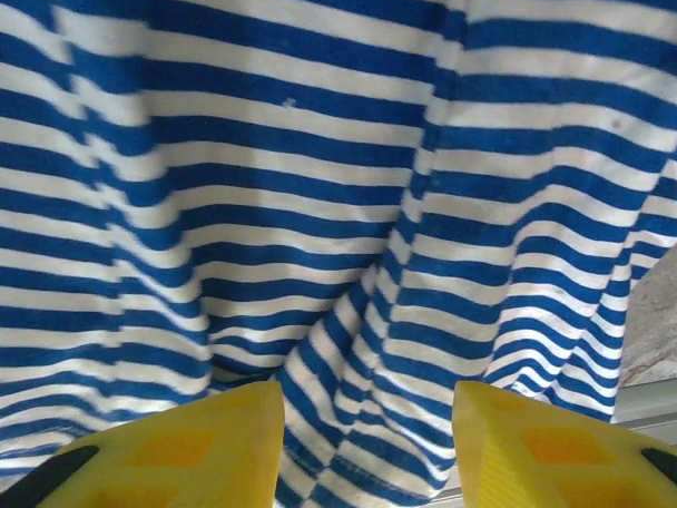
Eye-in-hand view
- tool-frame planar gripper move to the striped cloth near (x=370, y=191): 0.0cm to the right, 3.9cm up
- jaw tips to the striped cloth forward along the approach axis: 2.7cm
